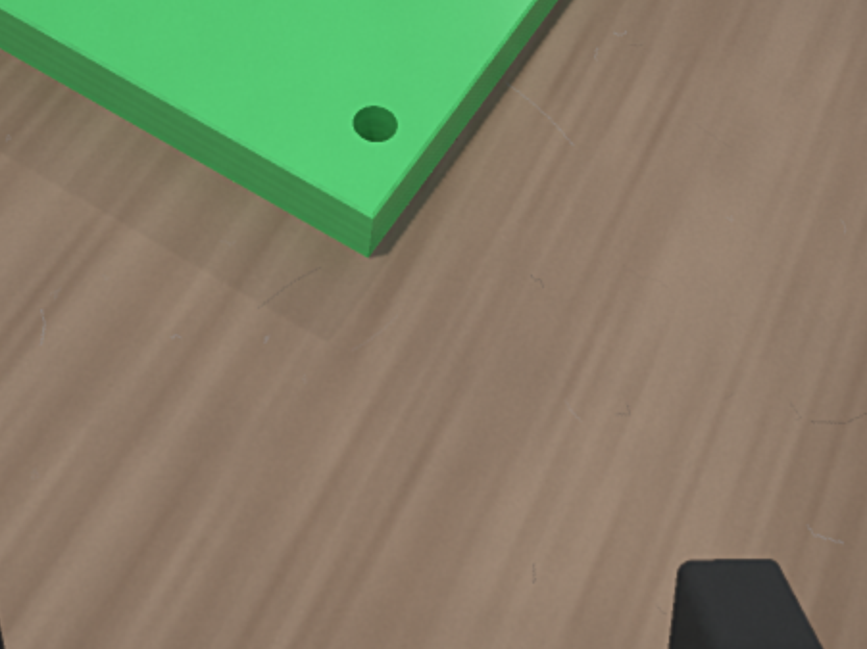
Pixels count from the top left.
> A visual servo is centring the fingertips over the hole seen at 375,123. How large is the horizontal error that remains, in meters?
0.086 meters
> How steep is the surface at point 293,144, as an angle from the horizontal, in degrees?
0 deg
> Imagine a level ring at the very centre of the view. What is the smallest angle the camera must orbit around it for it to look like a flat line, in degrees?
61 deg
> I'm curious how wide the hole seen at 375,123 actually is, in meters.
0.007 meters
